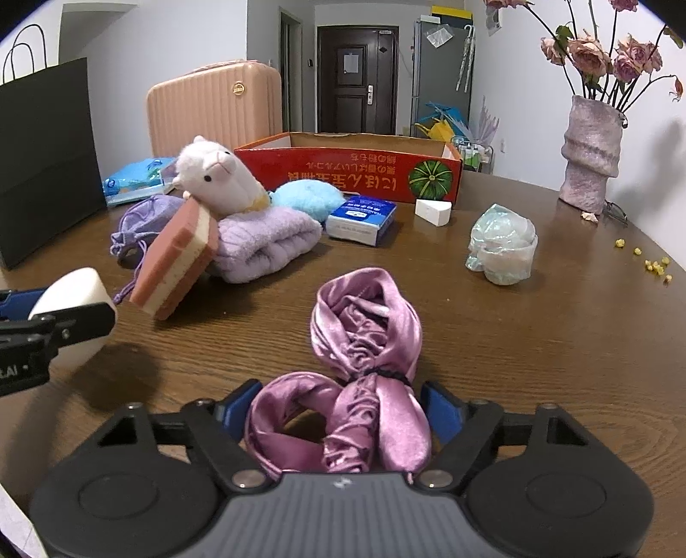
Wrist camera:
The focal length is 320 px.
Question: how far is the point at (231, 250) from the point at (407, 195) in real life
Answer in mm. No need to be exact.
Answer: The distance is about 269 millimetres.

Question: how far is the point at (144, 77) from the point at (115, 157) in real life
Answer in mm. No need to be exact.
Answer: The distance is about 1024 millimetres.

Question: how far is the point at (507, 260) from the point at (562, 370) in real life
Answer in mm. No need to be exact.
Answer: The distance is about 99 millimetres.

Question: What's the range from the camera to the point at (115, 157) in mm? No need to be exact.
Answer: Around 2663 millimetres.

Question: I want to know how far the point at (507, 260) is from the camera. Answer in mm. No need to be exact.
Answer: The camera is 231 millimetres from the point at (507, 260).

